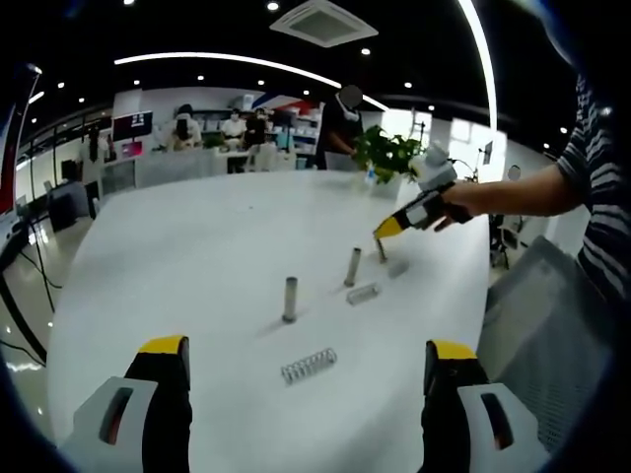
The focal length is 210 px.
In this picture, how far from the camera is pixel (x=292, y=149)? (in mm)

around 3818 mm

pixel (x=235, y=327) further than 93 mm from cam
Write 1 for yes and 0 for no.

1

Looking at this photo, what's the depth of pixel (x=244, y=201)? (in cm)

around 61.3 cm

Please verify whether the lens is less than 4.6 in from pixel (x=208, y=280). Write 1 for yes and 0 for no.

0

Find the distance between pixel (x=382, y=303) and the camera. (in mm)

around 268 mm

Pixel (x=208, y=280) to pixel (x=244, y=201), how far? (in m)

around 0.395 m

